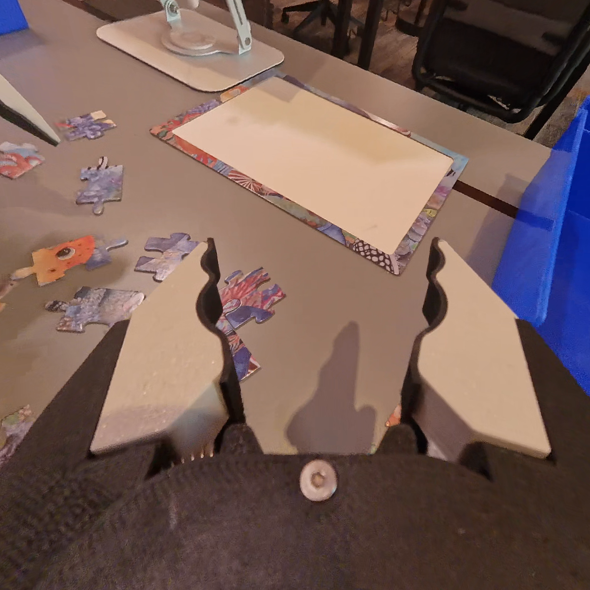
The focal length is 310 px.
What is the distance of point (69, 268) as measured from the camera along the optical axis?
0.814 feet

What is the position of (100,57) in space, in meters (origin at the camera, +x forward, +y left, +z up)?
(0.399, 0.249, 0.312)

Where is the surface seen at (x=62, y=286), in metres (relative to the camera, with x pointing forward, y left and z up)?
(0.241, 0.164, 0.009)

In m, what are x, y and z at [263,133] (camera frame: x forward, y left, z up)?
(0.345, 0.034, 0.190)

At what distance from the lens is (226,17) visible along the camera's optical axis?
0.495 metres

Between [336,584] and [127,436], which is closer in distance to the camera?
[336,584]

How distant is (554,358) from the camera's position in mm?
72

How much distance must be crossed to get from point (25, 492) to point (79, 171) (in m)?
0.321

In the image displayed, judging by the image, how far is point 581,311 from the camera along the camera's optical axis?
0.825ft

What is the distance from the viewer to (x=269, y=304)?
0.796 ft

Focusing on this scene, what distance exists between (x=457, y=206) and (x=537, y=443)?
30.7cm

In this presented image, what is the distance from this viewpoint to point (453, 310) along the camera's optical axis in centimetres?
8.6

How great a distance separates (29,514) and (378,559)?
0.054 meters

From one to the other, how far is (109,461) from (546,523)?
2.88 inches

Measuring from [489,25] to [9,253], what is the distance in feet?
4.572

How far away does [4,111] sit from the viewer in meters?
0.184

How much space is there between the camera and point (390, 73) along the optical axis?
2.039m

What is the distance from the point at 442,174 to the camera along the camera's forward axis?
0.330 m
